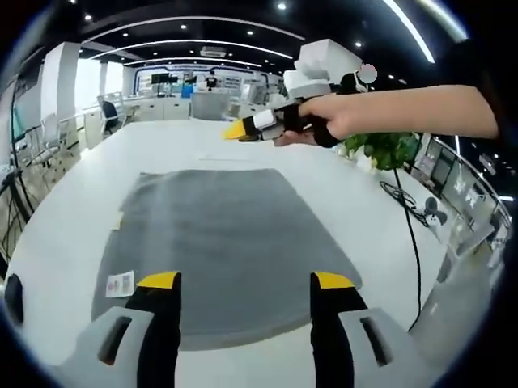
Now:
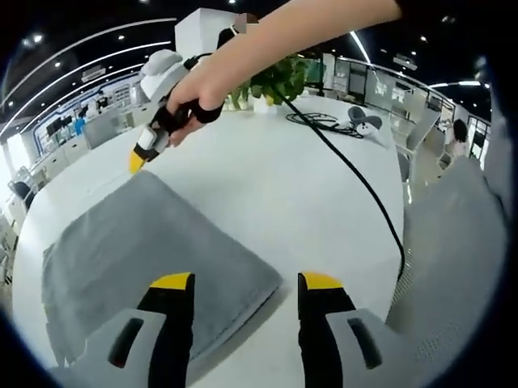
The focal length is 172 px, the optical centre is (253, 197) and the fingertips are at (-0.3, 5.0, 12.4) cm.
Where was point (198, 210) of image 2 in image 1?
[318, 219]
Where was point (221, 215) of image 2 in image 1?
[330, 230]
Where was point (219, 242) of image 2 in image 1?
[330, 247]
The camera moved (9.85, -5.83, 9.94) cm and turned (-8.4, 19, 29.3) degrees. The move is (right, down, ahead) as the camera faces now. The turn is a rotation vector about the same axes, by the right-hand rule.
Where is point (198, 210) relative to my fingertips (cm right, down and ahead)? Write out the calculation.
Same point in image 1: (318, 219)
Lens distortion: too large to triangulate
Estimated depth: about 24.3 cm
Right of the camera: about -8.1 cm
Down from the camera: about 2.0 cm
Offset = (right, down, depth) - fingertips = (-8.1, 2.0, 24.3) - (-0.3, 5.0, 12.4) = (-7.8, -3.0, 11.9) cm
Would closing now pinch that exact spot? no
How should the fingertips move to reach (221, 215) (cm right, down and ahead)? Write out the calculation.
Same point in image 1: (330, 230)
Lens distortion: too large to triangulate
Estimated depth: about 23.6 cm
Right of the camera: about -4.5 cm
Down from the camera: about 2.6 cm
Offset = (right, down, depth) - fingertips = (-4.5, 2.6, 23.6) - (-0.3, 5.0, 12.4) = (-4.2, -2.4, 11.2) cm
Would closing now pinch that exact spot? no
